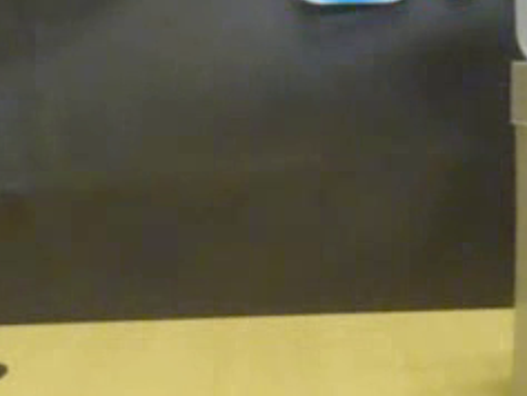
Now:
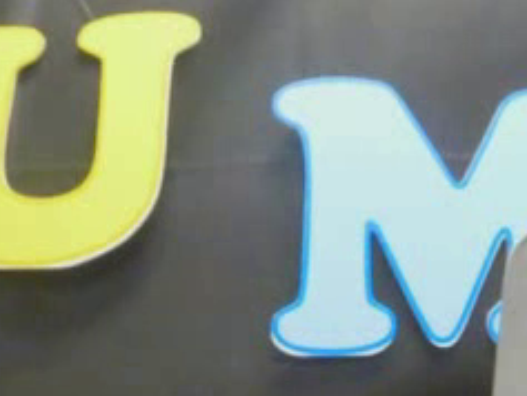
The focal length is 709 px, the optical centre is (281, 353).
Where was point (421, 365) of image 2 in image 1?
[443, 13]
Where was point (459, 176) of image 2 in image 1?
out of view
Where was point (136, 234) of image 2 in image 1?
out of view
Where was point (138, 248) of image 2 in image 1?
out of view
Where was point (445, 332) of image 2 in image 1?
out of view
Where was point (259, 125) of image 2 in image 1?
out of view
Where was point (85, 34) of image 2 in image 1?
out of view
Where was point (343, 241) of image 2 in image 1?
out of view
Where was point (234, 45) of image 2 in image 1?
out of view
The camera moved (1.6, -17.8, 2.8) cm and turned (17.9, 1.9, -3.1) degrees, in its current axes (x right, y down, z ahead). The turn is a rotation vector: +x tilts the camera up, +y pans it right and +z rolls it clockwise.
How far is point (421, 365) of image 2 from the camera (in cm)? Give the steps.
Same point in image 1: (443, 13)
Lens distortion: too large to triangulate
Depth by eye ≈ 75.7 cm
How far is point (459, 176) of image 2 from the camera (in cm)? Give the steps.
Same point in image 1: out of view, so can't triangulate
Depth by eye ≈ 75.5 cm
